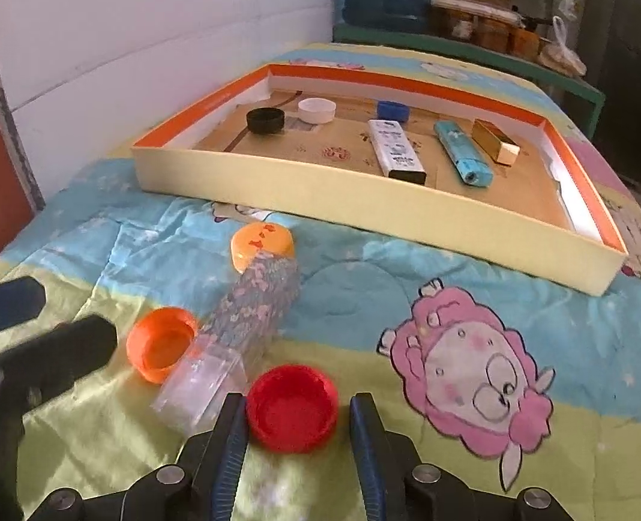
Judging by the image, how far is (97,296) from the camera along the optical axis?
0.513 feet

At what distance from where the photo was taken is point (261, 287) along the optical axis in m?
0.141

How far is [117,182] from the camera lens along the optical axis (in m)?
0.236

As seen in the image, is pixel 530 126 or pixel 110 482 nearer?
pixel 110 482

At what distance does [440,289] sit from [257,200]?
11.0 centimetres

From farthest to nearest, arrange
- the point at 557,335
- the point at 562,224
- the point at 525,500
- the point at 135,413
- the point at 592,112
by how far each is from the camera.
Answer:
the point at 592,112
the point at 562,224
the point at 557,335
the point at 135,413
the point at 525,500

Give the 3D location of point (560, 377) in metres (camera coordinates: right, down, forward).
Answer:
(0.106, 0.047, 0.132)

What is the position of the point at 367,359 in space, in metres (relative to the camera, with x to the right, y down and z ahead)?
(0.018, 0.038, 0.138)

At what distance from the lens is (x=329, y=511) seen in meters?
0.095

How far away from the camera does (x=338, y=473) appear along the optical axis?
105mm

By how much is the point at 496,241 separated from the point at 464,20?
3.356 feet

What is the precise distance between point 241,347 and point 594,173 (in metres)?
0.389

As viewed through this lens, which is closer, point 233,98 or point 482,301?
point 482,301

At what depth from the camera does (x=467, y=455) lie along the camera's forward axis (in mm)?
109

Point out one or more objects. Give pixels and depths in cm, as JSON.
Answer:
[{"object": "red cap", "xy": [290, 406], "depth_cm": 11.8}]

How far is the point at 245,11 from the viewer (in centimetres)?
45.5

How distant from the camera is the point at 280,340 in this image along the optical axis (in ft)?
0.469

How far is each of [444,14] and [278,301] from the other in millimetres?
1104
